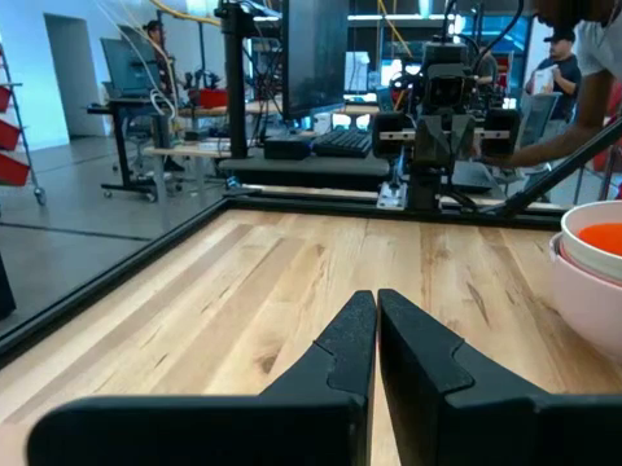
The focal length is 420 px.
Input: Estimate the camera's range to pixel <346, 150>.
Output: 1.22 m
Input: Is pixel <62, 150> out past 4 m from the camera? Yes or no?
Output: yes
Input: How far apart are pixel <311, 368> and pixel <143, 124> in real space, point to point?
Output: 4.24 m
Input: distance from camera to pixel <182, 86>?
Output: 3.91 m
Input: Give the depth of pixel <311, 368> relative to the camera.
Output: 0.06 m
